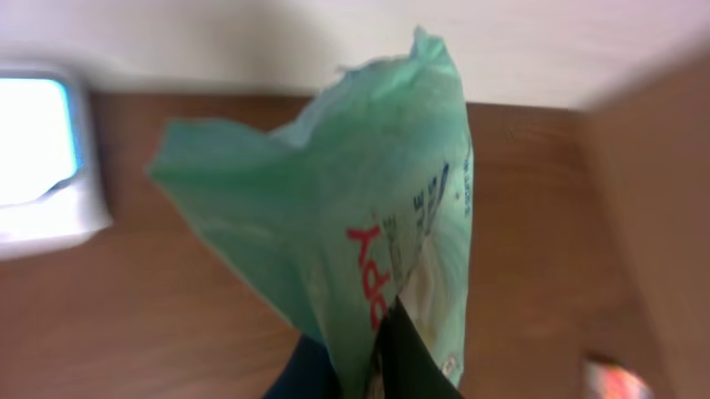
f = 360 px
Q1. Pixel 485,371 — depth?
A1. Somewhere near 44.2 centimetres.

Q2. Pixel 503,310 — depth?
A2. Somewhere near 48.0 centimetres.

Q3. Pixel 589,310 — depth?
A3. Somewhere near 53.8 centimetres.

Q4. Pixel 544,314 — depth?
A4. Somewhere near 50.4 centimetres.

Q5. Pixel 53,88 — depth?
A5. Somewhere near 30.4 centimetres.

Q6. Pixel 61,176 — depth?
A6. Somewhere near 27.4 centimetres.

